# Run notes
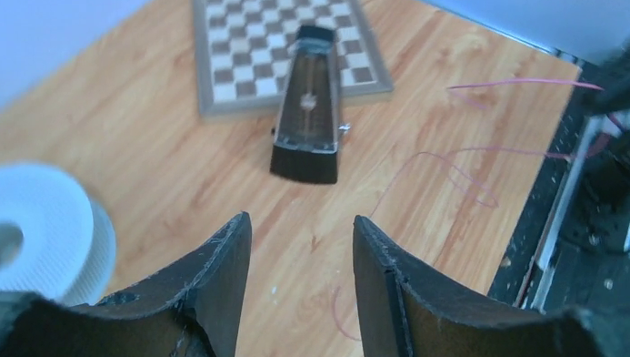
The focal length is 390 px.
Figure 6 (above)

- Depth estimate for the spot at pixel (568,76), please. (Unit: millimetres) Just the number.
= 649
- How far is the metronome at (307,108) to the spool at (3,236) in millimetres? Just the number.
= 360
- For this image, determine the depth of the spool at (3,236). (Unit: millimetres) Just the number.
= 415
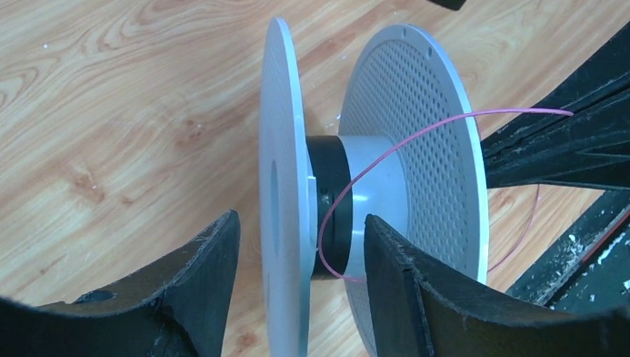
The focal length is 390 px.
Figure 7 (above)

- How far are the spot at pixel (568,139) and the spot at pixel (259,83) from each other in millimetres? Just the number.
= 248
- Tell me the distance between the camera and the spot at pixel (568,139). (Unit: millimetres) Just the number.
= 129
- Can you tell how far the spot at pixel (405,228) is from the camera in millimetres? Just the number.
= 177
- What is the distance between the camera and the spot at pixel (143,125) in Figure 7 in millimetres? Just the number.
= 307
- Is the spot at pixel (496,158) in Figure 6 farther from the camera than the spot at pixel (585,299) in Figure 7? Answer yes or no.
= Yes
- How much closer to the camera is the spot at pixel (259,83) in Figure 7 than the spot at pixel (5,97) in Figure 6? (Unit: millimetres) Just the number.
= 233
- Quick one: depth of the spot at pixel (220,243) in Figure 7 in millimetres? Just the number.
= 111
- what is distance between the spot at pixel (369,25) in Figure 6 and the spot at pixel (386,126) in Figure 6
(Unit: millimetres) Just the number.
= 191
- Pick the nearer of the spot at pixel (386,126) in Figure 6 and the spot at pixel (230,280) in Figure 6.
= spot at pixel (230,280) in Figure 6
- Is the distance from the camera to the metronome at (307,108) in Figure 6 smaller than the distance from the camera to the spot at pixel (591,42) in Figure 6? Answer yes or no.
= Yes
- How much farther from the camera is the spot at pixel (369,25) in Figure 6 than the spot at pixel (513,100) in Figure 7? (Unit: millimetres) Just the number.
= 275
